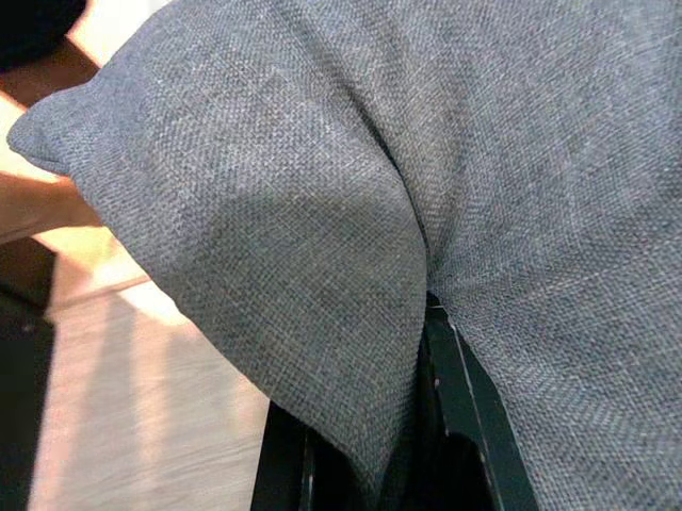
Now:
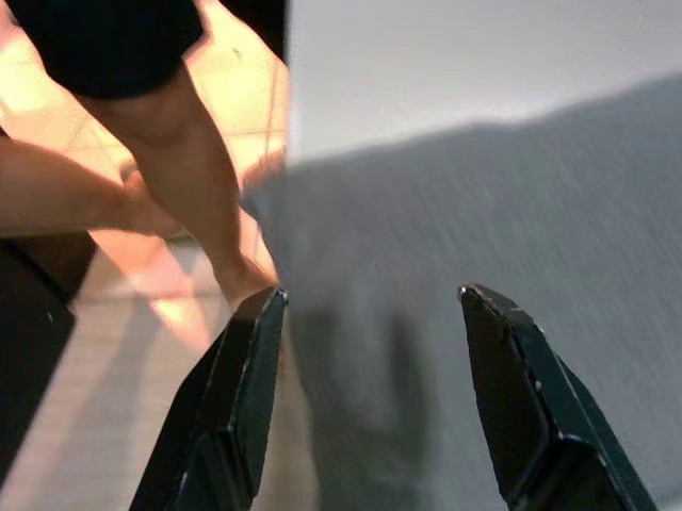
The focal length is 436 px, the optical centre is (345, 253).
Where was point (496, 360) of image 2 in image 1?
on the gripper
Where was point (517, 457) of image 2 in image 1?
on the gripper
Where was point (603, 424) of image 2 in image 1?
on the gripper
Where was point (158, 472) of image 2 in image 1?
on the gripper
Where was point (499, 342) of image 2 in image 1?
on the gripper
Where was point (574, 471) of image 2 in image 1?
on the gripper
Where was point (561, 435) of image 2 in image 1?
on the gripper
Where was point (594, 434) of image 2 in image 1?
on the gripper
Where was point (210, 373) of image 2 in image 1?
on the gripper
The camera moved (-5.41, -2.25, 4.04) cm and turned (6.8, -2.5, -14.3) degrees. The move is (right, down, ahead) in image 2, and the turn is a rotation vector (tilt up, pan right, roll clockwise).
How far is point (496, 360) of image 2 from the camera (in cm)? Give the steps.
Same point in image 1: it moves with the camera, so can't triangulate
Depth by eye ≈ 8.7 cm
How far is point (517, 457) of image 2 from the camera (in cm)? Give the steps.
Same point in image 1: it moves with the camera, so can't triangulate
Depth by eye ≈ 7.7 cm
